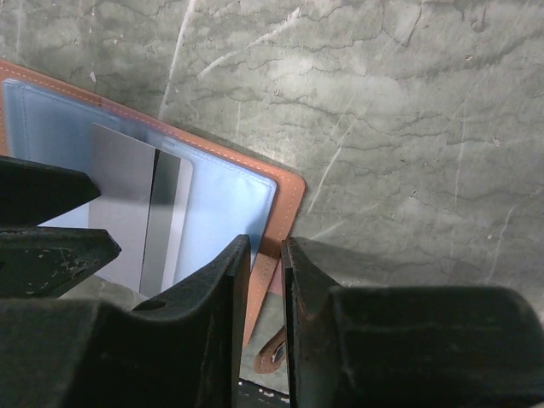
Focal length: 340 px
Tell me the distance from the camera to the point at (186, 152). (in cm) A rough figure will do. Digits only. 15
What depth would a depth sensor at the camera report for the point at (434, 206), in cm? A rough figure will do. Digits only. 13
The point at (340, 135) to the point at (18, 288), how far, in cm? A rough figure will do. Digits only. 13
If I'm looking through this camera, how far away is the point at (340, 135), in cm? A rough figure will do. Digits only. 13
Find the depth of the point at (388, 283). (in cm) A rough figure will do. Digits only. 14
